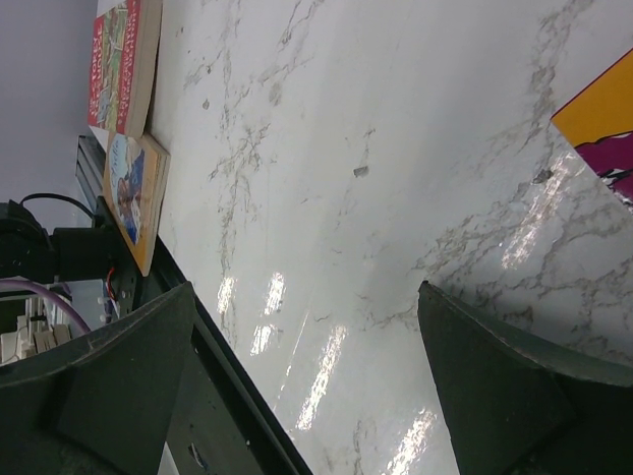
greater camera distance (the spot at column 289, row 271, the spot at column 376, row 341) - The spot at column 289, row 271
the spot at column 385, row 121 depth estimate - 168mm
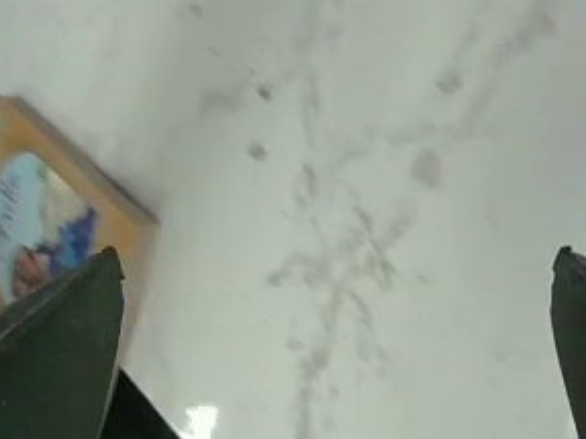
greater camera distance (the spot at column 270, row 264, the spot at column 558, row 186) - The spot at column 270, row 264
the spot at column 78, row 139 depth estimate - 463mm
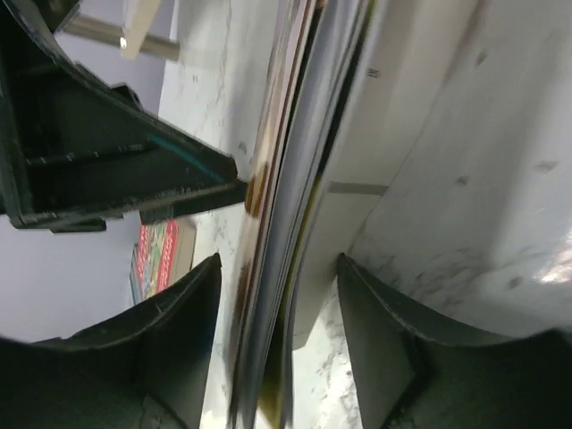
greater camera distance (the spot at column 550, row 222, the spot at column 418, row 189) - The spot at column 418, row 189
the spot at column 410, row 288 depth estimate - 124mm
